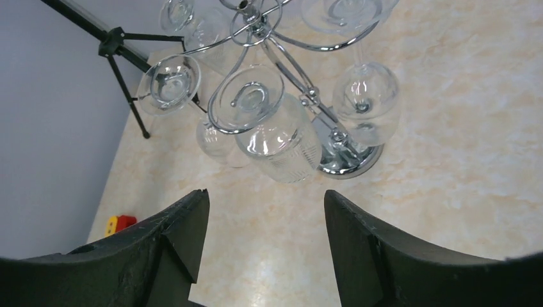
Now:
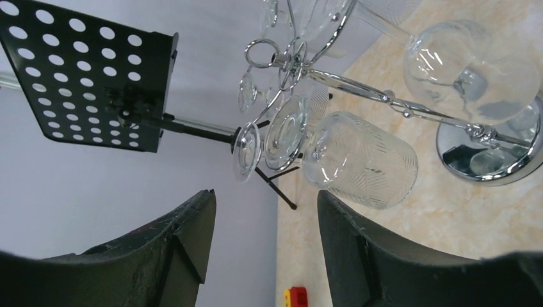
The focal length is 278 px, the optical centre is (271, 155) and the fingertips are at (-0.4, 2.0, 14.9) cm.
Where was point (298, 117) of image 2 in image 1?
[276, 97]
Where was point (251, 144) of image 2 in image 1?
[179, 80]
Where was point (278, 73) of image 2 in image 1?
[234, 17]
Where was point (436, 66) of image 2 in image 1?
[361, 93]
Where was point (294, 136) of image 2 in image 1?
[256, 108]
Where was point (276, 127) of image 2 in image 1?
[235, 87]
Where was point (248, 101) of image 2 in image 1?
[179, 24]
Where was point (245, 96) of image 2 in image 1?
[174, 14]
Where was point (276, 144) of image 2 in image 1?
[232, 106]
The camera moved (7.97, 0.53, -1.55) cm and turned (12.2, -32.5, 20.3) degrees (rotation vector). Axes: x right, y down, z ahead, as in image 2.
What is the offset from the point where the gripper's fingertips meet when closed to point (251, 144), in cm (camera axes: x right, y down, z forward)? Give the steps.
Match in image 1: (179, 80)
Lens distortion: small
Without the rotation = (179, 80) rotated by (-12.2, 32.5, -20.3) degrees = (330, 149)
Disparity in x = 330 - 251 = 79 px
Pixels from centre = 330 - 271 = 59 px
Depth = (focal length * move right - pixels from centre * move ahead) / disparity = (278 * 7.97 - 59 * (-1.55)) / 79 = (2215.66 - (-91.45)) / 79 = 2307.11 / 79 = 29.2 cm
Right of the camera = (x - centre x) * depth / focal length = (251 - 271) * 29.2 / 278 = -2.1 cm
Down from the camera = (y - centre y) * depth / focal length = (144 - 155) * 29.2 / 278 = -1.2 cm
Offset = (right, down, depth) - fingertips = (-2.1, -1.2, 29.2) - (-0.4, 2.0, 14.9) = (-1.7, -3.2, 14.3) cm
Would closing now pinch that exact spot? no
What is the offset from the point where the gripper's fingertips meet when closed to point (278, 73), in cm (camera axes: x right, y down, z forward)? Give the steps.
Match in image 1: (234, 17)
Lens distortion: small
Without the rotation = (234, 17) rotated by (-12.2, 32.5, -20.3) degrees = (357, 73)
Disparity in x = 357 - 278 = 79 px
Pixels from centre = 357 - 271 = 86 px
Depth = (focal length * move right - pixels from centre * move ahead) / disparity = (278 * 7.97 - 86 * (-1.55)) / 79 = (2215.66 - (-133.3)) / 79 = 2348.96 / 79 = 29.7 cm
Right of the camera = (x - centre x) * depth / focal length = (278 - 271) * 29.7 / 278 = 0.7 cm
Down from the camera = (y - centre y) * depth / focal length = (73 - 155) * 29.7 / 278 = -8.8 cm
Offset = (right, down, depth) - fingertips = (0.7, -8.8, 29.7) - (-0.4, 2.0, 14.9) = (1.1, -10.8, 14.8) cm
Would closing now pinch that exact spot? no
